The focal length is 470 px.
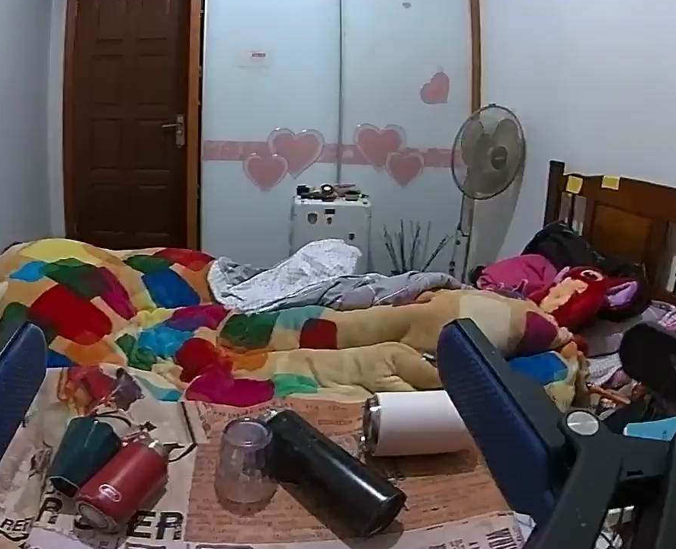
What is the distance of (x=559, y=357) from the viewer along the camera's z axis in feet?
3.075

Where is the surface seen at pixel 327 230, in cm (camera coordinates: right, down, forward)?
(-4.8, -19.8, 210.3)

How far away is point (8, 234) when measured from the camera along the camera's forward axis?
2026 mm

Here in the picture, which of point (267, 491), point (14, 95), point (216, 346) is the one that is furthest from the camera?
point (14, 95)

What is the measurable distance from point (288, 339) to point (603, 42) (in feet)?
4.938

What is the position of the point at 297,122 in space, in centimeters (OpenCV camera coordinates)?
(-19.3, -75.9, 226.3)

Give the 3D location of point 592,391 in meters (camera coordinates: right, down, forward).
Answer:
(0.636, 0.310, 1.013)

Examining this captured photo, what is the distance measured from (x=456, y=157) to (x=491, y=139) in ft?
0.629

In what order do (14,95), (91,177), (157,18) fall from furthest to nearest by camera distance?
(91,177), (157,18), (14,95)

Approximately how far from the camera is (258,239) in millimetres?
2396

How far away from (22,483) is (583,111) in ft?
6.486

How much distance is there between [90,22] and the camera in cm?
233.6

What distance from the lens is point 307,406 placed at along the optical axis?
78.1 centimetres

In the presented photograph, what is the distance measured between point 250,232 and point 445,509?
203.6cm

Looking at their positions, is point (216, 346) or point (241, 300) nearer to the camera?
point (216, 346)

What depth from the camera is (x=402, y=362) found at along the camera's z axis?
3.002 ft

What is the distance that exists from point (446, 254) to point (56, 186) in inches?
97.00

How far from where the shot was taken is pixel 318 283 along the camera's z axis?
116.9cm

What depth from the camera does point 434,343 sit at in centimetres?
94.1

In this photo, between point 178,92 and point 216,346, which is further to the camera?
point 178,92

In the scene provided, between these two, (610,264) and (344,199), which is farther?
(344,199)

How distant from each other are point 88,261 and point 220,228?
130.8cm

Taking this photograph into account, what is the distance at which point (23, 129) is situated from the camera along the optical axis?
2.104 m
